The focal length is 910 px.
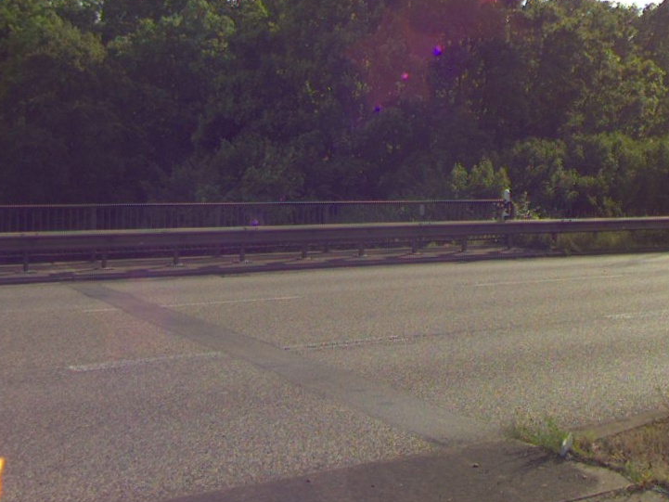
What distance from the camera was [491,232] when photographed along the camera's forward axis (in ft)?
72.3

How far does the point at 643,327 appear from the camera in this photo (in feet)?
29.0

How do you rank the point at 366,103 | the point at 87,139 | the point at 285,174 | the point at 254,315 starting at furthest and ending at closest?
the point at 87,139, the point at 366,103, the point at 285,174, the point at 254,315

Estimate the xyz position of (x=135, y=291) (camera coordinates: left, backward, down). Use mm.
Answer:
(2643, -12083, 505)

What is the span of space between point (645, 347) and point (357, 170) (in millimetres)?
25216

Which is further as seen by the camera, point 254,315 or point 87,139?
point 87,139

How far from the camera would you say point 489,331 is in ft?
28.3

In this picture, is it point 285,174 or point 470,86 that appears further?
point 470,86

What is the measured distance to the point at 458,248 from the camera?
754 inches

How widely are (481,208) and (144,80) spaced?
38817 mm

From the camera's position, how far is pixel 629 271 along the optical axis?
14.6 meters

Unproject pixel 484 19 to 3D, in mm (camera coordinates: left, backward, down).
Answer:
(-5526, -33154, -8193)

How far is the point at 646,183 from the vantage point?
88.3 feet

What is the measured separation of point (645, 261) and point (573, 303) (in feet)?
22.2

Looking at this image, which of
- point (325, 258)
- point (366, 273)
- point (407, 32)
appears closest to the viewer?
point (366, 273)

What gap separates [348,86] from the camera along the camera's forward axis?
31724 millimetres

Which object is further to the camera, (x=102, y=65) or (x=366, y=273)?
(x=102, y=65)

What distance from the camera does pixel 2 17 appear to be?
235 feet

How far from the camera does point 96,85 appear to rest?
178ft

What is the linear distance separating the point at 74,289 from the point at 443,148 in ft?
54.5

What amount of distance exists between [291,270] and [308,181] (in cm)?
1243

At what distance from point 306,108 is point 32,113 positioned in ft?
95.0

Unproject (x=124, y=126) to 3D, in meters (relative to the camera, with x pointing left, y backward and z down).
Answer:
(13.40, -57.64, -7.64)
